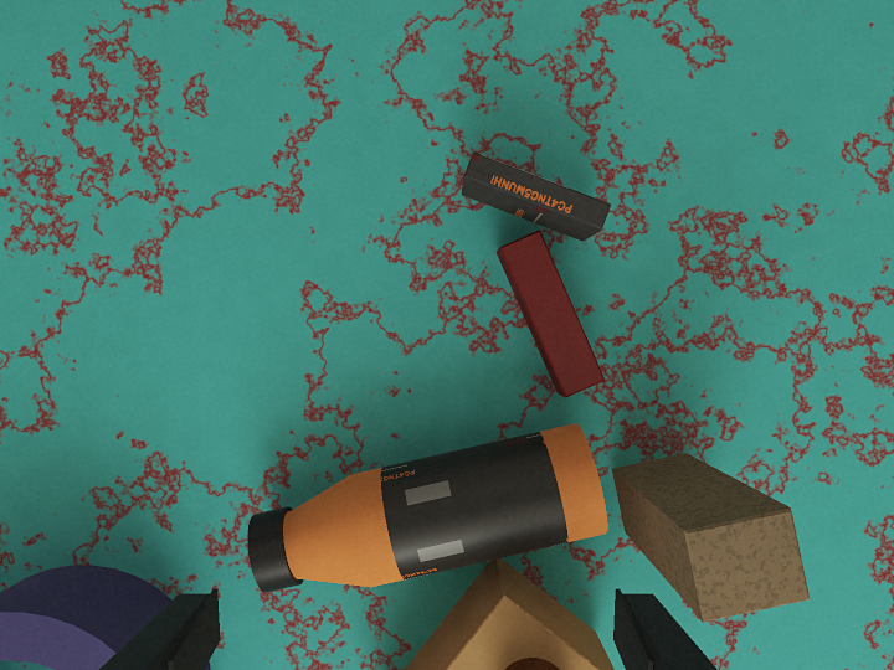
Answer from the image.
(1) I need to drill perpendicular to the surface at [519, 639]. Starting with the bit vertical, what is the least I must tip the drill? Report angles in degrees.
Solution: 0°
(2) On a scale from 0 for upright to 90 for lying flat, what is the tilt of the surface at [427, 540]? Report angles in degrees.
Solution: 81°
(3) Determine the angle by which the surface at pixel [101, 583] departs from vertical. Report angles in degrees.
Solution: 0°
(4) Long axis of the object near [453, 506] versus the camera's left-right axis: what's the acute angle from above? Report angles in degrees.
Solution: 13°
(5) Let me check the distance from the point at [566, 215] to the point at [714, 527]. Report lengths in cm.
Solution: 12 cm
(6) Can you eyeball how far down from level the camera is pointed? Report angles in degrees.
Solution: 89°
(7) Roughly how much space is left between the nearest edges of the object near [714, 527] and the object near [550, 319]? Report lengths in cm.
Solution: 4 cm
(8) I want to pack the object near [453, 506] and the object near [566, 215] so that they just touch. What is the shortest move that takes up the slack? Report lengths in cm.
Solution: 7 cm
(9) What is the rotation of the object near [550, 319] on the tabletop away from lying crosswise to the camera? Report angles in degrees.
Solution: 66°
